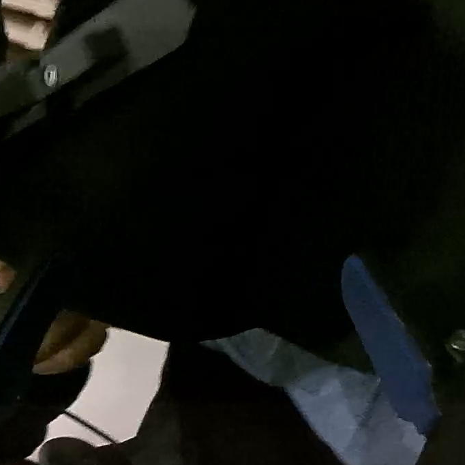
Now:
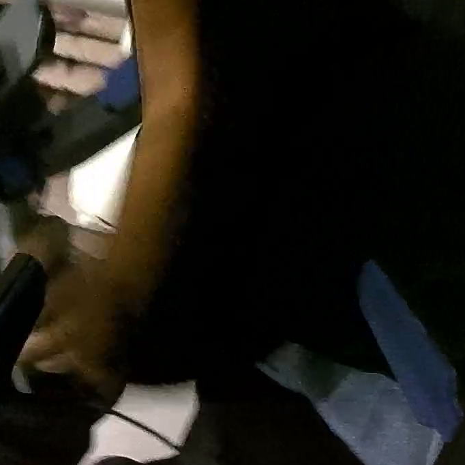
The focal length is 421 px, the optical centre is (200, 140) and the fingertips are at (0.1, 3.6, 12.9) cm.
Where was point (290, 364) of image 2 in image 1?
[265, 356]
